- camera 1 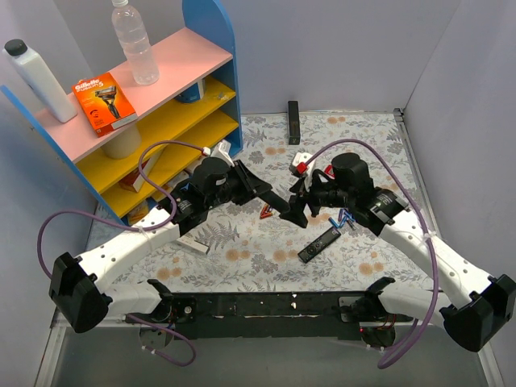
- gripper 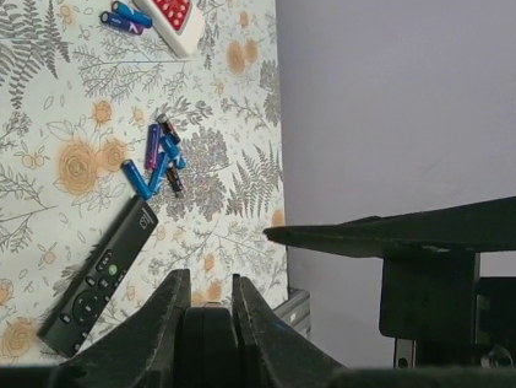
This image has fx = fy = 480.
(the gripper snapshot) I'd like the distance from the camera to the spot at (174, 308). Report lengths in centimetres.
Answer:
10.6
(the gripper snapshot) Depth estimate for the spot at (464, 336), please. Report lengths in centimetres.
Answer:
21.0
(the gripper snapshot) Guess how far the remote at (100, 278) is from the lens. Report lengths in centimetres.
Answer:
39.1
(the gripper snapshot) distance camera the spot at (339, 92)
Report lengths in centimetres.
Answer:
70.5
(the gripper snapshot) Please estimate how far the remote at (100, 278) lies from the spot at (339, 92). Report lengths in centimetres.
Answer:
45.3
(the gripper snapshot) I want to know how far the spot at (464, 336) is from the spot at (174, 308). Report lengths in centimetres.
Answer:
15.3
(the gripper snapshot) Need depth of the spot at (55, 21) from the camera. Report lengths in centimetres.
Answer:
36.8
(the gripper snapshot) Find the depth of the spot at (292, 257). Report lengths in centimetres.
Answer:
78.2
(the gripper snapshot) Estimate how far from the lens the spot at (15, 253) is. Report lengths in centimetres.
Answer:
33.7
